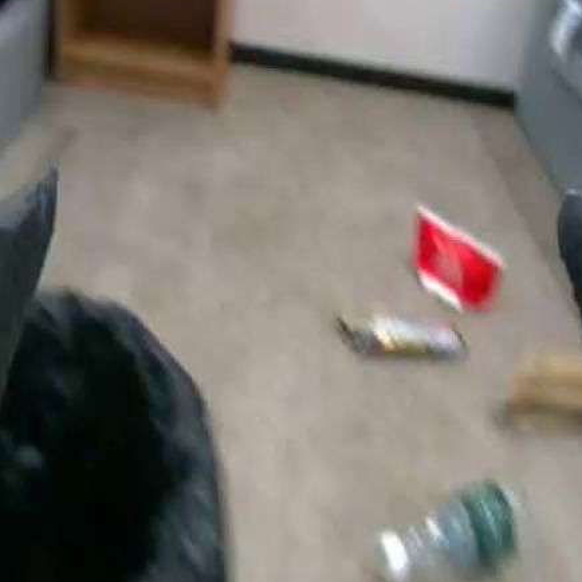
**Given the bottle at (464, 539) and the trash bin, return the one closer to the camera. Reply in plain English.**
Looks like the trash bin.

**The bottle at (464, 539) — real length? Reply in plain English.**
It comes to about 156 mm.

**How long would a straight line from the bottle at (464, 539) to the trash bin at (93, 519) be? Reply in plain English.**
Looks like 393 mm.

